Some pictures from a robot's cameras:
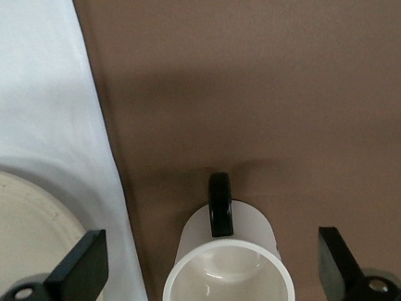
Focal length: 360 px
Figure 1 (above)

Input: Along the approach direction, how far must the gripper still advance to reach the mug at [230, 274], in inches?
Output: Around 6.3 inches
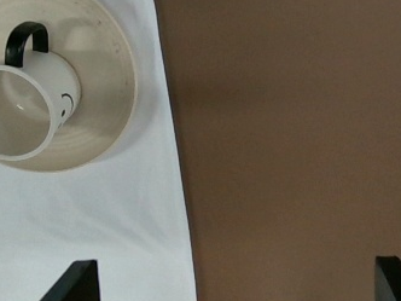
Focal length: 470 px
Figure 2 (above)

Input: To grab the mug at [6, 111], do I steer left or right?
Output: Left
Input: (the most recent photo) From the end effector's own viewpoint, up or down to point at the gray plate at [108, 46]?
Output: Up
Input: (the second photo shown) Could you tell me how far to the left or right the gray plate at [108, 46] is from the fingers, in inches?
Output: 6.2 inches to the left
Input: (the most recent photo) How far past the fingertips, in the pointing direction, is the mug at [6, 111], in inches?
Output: Around 13.7 inches
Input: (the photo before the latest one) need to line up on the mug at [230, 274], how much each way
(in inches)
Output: 0.2 inches to the right, then 4.7 inches down
